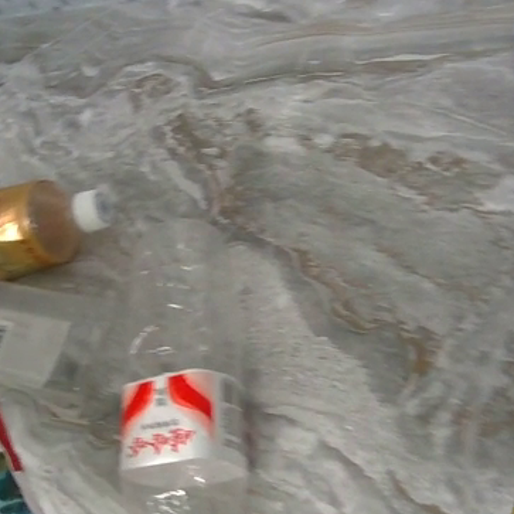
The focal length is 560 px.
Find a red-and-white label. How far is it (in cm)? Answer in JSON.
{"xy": [180, 417], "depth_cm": 28.4}
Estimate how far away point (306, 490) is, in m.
0.30
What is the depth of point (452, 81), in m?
0.40
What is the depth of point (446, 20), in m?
0.43
